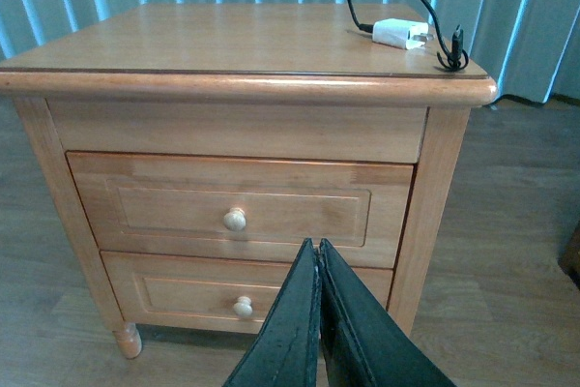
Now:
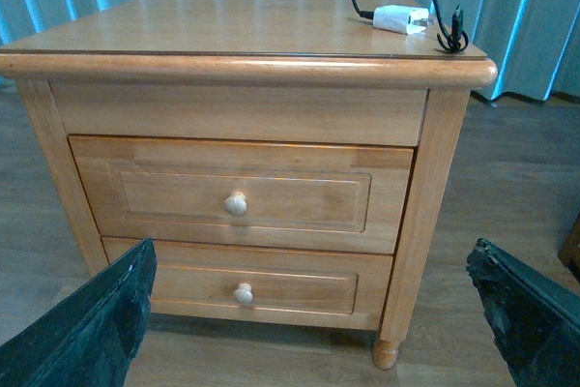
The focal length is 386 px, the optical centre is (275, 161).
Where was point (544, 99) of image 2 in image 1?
[544, 101]
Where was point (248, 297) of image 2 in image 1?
[248, 310]
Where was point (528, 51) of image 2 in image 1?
[527, 54]
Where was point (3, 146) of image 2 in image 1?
[2, 152]
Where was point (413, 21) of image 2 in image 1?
[412, 36]
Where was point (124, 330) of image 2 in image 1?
on the gripper
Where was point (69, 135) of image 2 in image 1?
[66, 152]
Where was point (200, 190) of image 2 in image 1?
[199, 205]
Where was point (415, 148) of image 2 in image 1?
[415, 165]
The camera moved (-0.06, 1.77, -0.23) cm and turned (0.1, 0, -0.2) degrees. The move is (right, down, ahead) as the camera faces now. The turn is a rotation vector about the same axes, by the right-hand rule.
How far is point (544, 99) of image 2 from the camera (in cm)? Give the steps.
Match in image 1: (544, 101)
Lens distortion: small
With the camera's turn undone = (544, 101) rotated by (-0.1, 0, 0.2) degrees = (544, 103)
Shift in y = 103 - 99 = 4 px, too small to triangulate
Depth by eye ≈ 140.0 cm
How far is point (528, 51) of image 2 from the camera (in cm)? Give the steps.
Match in image 1: (527, 54)
Lens distortion: small
With the camera's turn undone = (527, 54) rotated by (-0.1, 0, 0.2) degrees = (527, 56)
Shift in y = 56 - 51 = 5 px, too small to triangulate
Depth by eye ≈ 134.2 cm
